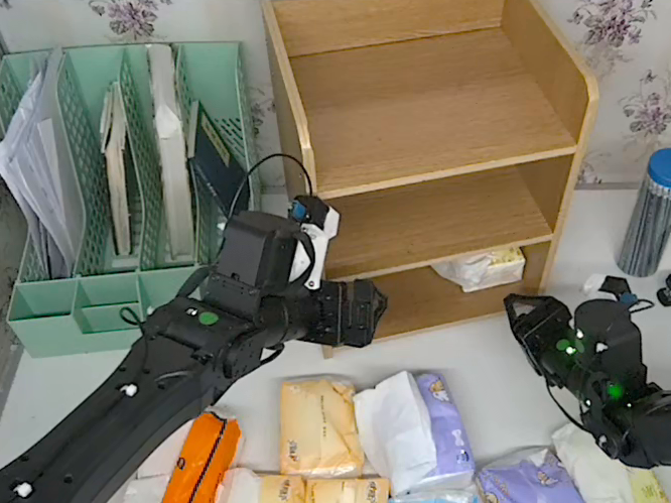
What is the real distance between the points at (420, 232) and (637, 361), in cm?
32.0
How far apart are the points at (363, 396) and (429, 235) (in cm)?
22.0
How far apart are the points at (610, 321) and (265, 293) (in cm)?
35.2
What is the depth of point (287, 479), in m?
0.86
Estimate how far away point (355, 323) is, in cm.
73.9
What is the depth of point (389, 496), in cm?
86.1
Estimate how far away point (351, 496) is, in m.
0.84
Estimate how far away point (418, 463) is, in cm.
86.2
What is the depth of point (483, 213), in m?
0.97
